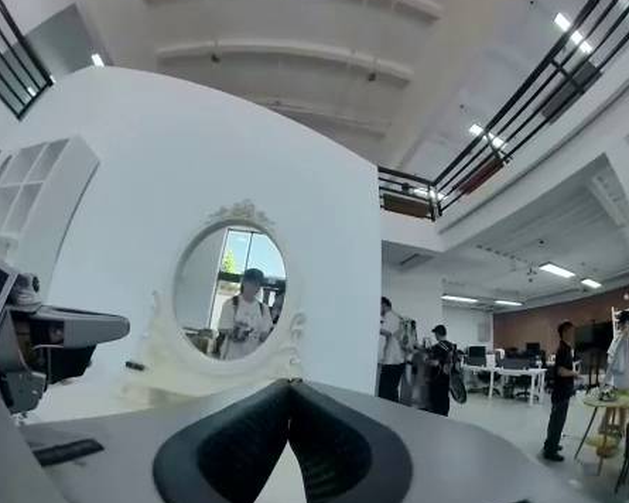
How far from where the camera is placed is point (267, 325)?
77.6 centimetres

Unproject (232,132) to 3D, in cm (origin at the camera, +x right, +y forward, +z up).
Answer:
(-45.4, 110.2, 69.8)

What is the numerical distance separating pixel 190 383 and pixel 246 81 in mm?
5541

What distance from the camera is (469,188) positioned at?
2737 millimetres

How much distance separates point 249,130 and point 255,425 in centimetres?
135.2

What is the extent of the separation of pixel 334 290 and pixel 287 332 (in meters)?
0.270

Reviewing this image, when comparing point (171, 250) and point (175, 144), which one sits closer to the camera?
point (171, 250)

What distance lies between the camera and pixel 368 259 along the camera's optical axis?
966mm

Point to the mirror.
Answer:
(239, 296)

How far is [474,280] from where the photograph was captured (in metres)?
4.206

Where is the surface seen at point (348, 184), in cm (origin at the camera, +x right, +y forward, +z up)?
(17.8, 109.6, 34.8)

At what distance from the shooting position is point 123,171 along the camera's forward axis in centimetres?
90.5

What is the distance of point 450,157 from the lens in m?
4.512

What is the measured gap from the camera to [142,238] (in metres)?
0.802

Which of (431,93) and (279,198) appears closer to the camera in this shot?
(279,198)

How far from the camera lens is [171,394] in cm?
51.0

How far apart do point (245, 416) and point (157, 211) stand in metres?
1.103

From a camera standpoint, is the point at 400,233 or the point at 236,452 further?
the point at 400,233
